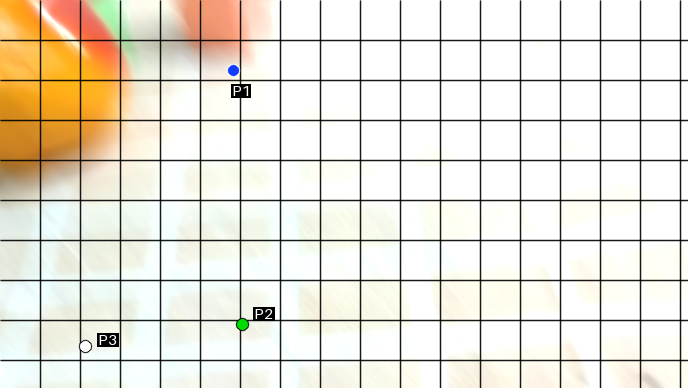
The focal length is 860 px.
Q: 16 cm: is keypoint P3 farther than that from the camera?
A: Yes
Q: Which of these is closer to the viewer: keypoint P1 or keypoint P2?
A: It's keypoint P2.
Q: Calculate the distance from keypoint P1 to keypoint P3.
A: Just about 18.3 cm.
